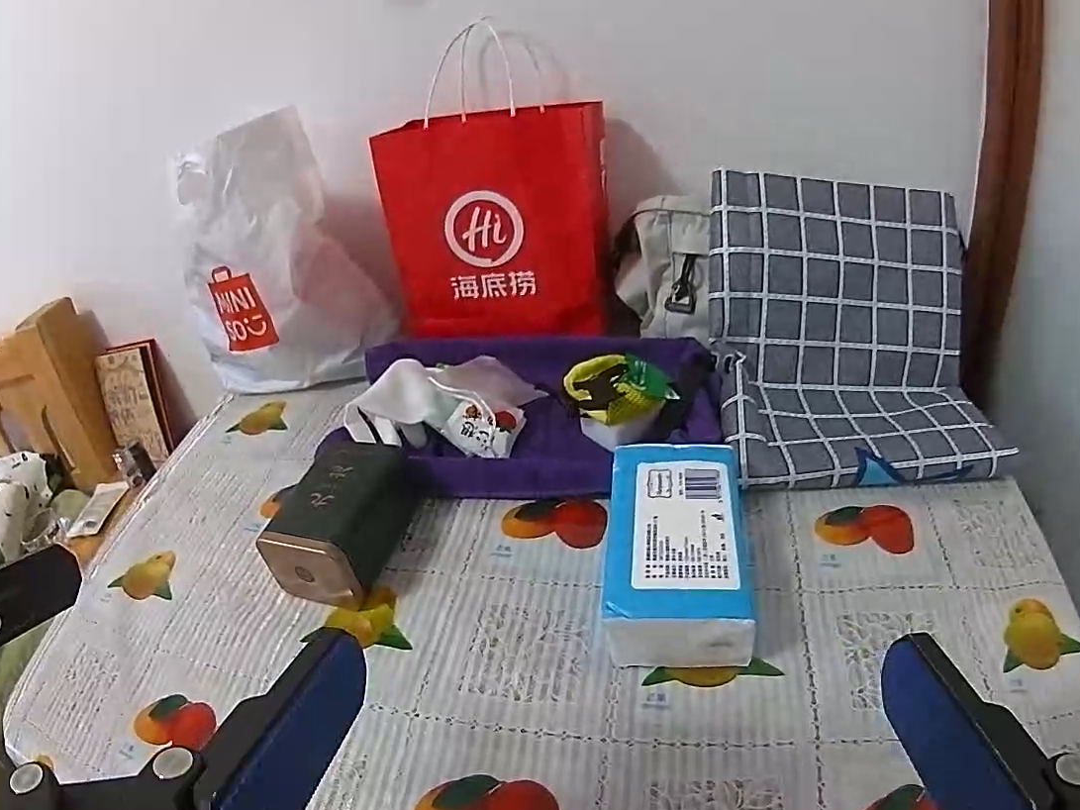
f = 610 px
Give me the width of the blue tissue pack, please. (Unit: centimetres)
8.8
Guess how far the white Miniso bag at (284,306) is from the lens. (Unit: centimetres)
55.2
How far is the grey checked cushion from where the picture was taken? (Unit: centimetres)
54.8
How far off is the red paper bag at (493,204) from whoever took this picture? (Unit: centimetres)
57.0
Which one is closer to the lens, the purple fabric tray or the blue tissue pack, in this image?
blue tissue pack
